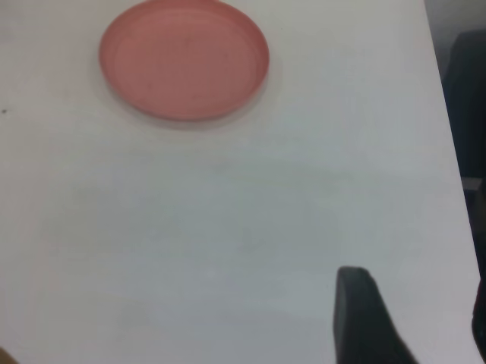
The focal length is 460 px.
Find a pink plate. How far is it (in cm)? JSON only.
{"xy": [183, 60], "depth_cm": 57.6}
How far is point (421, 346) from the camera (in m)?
0.425
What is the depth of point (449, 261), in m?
0.471
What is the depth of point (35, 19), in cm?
59.3
